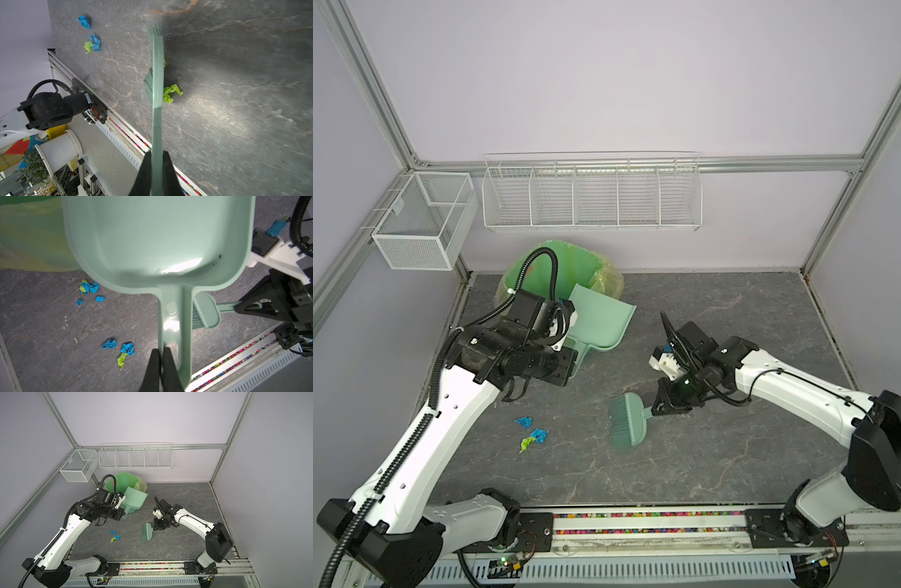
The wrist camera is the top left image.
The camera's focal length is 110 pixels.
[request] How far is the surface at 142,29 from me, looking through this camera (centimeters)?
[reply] roughly 20.0 cm
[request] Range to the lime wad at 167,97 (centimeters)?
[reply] roughly 20.1 cm
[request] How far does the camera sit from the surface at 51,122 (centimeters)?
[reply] roughly 29.3 cm
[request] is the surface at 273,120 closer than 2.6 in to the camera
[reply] no
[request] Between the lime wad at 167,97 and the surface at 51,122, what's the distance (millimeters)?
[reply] roughly 306 mm
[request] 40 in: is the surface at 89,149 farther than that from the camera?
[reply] no
